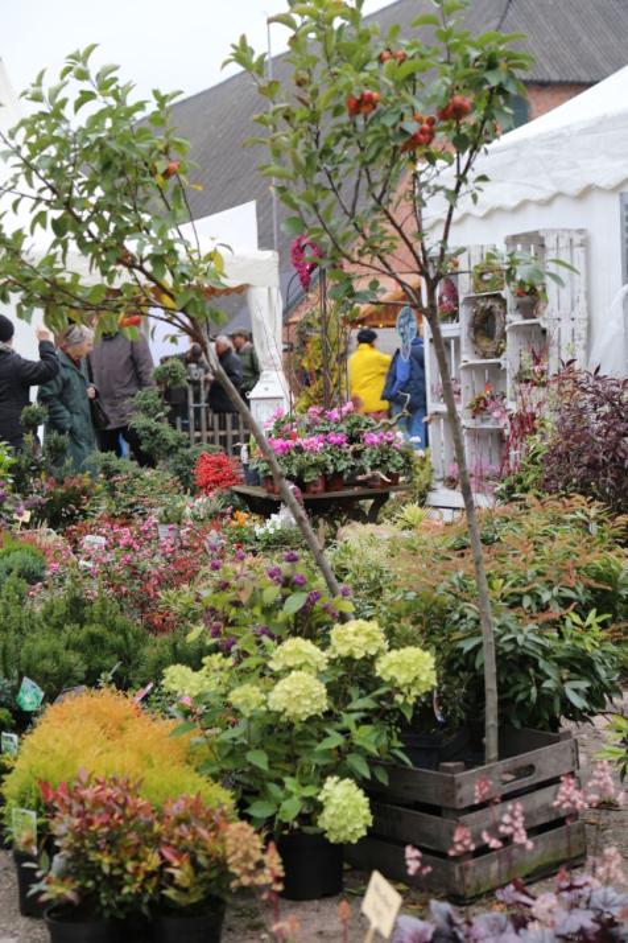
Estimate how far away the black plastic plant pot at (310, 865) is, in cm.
343.2
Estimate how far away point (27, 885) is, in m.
3.404
